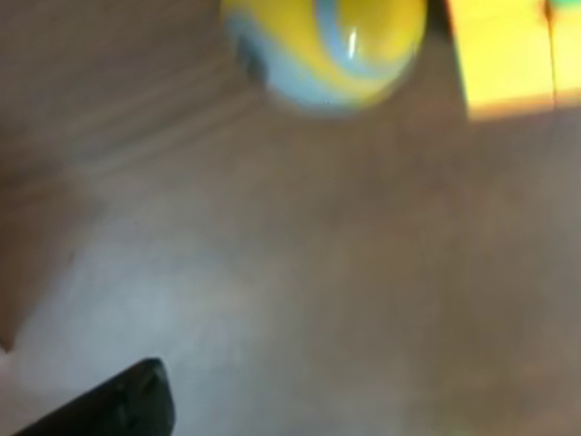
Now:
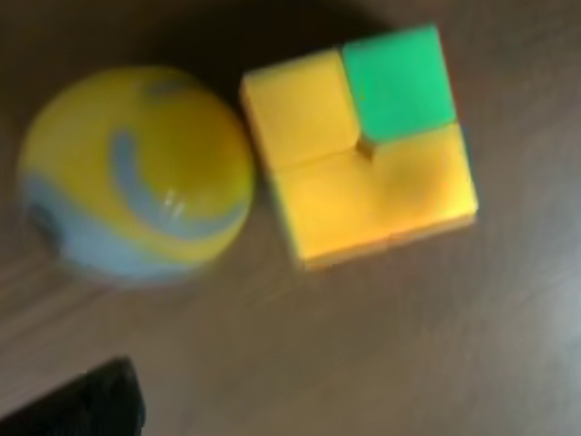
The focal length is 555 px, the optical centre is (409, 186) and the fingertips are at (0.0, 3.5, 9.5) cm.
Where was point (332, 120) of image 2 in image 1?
out of view
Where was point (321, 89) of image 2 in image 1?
out of view
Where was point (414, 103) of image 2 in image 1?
out of view
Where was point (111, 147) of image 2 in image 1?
out of view
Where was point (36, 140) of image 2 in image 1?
out of view
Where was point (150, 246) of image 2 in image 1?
[337, 82]
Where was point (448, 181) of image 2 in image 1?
out of view
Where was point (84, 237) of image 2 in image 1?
[283, 70]
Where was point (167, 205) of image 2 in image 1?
[352, 43]
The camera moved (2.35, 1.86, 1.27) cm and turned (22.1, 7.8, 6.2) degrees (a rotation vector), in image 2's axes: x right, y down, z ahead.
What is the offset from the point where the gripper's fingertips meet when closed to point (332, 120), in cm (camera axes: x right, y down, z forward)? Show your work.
Same point in image 1: out of view, so can't triangulate
Depth by eye: about 13.6 cm
Right of the camera = (x - centre x) * depth / focal length = (332 - 409) * 13.6 / 555 = -1.9 cm
Down from the camera = (y - centre y) * depth / focal length = (120 - 186) * 13.6 / 555 = -1.6 cm
From the fingertips = (right, down, depth) - fingertips = (-1.9, -1.6, 13.6) - (0.0, 3.5, 9.5) = (-1.9, -5.1, 4.1) cm
If I closed now, would that point be between the fingertips? no
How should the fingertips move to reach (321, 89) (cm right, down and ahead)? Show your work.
Same point in image 1: out of view, so can't triangulate
Depth by eye: about 13.4 cm
Right of the camera = (x - centre x) * depth / focal length = (321 - 409) * 13.4 / 555 = -2.1 cm
Down from the camera = (y - centre y) * depth / focal length = (89 - 186) * 13.4 / 555 = -2.3 cm
From the fingertips = (right, down, depth) - fingertips = (-2.1, -2.3, 13.4) - (0.0, 3.5, 9.5) = (-2.1, -5.8, 3.9) cm
If I closed now, would that point be between the fingertips? no
